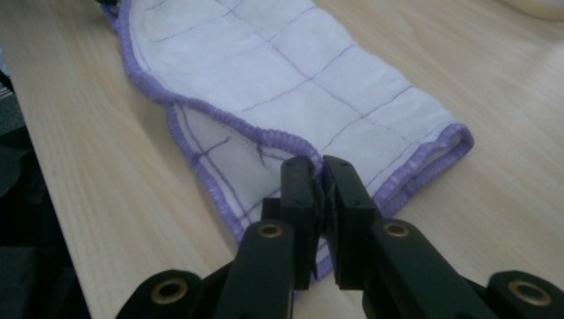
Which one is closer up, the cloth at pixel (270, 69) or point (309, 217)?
point (309, 217)
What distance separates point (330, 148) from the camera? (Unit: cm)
16.6cm
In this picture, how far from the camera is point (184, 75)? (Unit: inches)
7.8in
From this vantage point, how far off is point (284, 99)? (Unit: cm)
18.6cm
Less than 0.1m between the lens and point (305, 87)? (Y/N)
N
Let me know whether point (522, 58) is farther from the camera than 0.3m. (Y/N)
N
